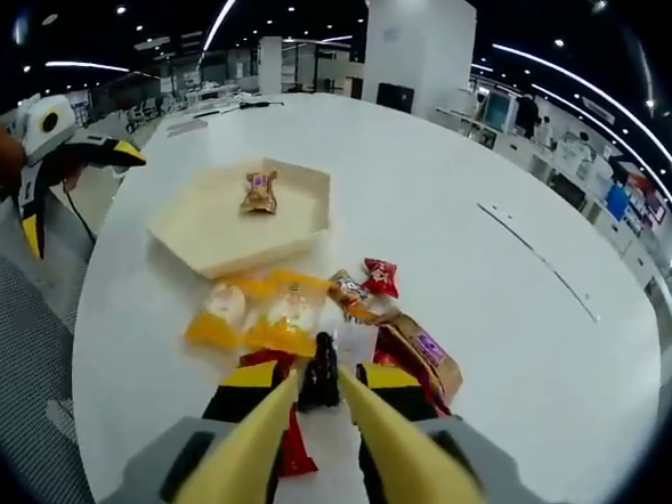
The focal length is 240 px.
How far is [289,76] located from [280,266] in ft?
21.809

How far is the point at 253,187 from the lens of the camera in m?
0.269

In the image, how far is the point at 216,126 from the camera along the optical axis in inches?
25.19

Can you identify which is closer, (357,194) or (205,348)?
(205,348)

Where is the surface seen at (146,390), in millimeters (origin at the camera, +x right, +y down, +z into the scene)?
(-135, 99, 111)

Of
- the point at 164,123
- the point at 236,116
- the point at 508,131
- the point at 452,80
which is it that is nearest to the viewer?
the point at 236,116

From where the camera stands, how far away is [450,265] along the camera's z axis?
0.238 m

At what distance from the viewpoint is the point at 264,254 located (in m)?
0.189

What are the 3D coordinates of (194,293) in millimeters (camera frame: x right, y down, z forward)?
(-123, 36, 181)

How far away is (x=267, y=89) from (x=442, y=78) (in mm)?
4562

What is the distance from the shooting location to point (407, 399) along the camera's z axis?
0.072 meters

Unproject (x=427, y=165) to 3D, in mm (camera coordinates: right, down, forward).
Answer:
(192, -181, 457)

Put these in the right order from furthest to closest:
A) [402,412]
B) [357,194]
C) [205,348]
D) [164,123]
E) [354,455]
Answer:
[164,123] → [357,194] → [205,348] → [354,455] → [402,412]

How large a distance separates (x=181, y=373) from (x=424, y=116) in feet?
9.968

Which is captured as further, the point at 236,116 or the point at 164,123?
the point at 164,123

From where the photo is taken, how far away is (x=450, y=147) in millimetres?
625

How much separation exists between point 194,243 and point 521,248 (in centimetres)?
43.0

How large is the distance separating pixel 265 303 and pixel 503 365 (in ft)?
0.670

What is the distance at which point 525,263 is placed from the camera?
0.836 ft

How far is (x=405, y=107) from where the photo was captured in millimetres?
2311

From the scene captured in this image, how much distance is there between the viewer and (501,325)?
7.18 inches

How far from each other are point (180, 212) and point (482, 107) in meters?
2.656

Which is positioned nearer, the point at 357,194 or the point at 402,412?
the point at 402,412
